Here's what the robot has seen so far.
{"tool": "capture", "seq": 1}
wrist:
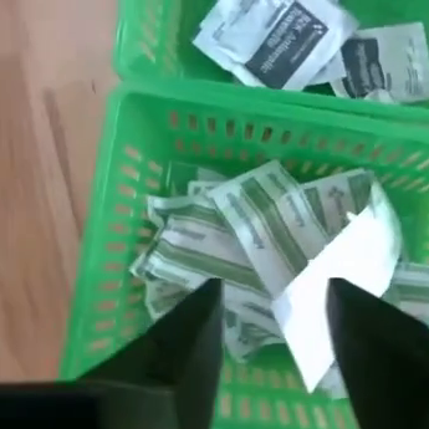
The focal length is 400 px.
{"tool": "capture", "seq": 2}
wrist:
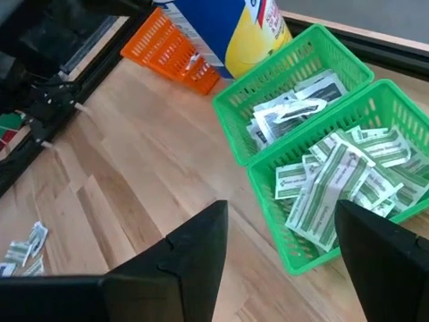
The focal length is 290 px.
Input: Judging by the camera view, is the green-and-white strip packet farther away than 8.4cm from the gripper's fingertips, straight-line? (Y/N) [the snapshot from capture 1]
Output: N.
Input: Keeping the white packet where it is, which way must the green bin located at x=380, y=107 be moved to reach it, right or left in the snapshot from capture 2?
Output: left
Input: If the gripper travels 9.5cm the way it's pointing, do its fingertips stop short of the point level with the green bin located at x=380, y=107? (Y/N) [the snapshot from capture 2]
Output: Y.
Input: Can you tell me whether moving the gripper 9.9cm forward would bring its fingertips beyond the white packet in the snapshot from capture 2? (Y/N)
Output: N.
